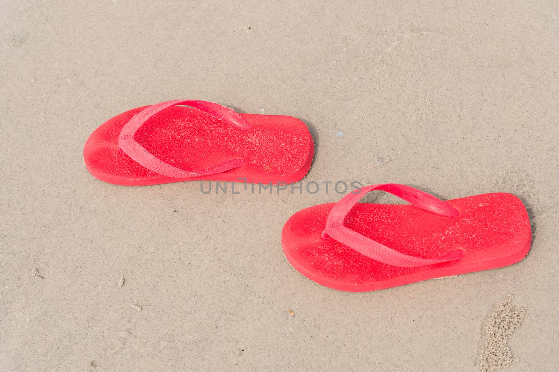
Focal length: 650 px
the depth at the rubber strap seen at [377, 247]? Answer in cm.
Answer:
66.4 cm
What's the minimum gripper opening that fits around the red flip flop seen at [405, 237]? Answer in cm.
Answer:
10.6 cm
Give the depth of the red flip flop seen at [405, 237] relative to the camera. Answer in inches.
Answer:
27.9 in
